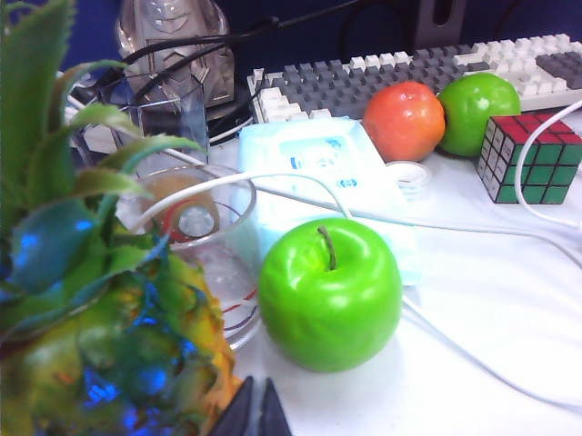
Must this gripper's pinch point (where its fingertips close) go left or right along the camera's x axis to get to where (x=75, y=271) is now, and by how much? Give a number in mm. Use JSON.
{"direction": "left", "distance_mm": 47}

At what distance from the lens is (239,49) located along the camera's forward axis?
0.483 meters

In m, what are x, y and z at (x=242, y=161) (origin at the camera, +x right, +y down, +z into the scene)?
(-0.048, -0.049, 0.348)

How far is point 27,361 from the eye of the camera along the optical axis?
0.100 metres

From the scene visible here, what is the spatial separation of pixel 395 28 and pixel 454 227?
335mm

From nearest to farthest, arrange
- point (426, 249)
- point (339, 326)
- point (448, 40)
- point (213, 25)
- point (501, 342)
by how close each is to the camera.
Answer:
point (339, 326)
point (501, 342)
point (426, 249)
point (213, 25)
point (448, 40)

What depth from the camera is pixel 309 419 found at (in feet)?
0.680

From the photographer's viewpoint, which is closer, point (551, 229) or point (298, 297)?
point (298, 297)

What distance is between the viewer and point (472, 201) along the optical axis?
1.134 ft

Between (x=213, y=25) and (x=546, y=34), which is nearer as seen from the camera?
(x=213, y=25)

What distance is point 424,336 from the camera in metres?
0.245

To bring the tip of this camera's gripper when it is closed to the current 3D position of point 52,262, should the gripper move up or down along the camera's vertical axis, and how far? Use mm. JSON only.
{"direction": "up", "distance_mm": 28}

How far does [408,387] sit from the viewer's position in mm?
219

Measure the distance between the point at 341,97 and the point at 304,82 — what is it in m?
0.055

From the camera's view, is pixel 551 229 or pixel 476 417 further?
pixel 551 229

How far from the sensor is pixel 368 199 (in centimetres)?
28.6

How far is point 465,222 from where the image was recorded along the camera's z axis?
0.325m

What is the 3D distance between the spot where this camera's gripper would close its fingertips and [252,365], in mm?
147

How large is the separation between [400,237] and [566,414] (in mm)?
126

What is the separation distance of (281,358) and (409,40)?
461 mm

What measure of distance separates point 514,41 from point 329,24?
0.864 feet

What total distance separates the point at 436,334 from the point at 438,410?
0.047 metres

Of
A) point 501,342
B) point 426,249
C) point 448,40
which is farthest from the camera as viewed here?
point 448,40

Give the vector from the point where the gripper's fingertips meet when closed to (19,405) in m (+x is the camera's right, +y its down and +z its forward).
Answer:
(-0.059, 0.008, 0.005)

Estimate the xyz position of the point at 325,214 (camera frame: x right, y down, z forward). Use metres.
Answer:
(0.018, -0.003, 0.279)

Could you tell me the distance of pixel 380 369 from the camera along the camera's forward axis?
228 millimetres

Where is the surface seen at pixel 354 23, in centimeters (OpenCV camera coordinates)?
(6.9, -24.5, 51.9)
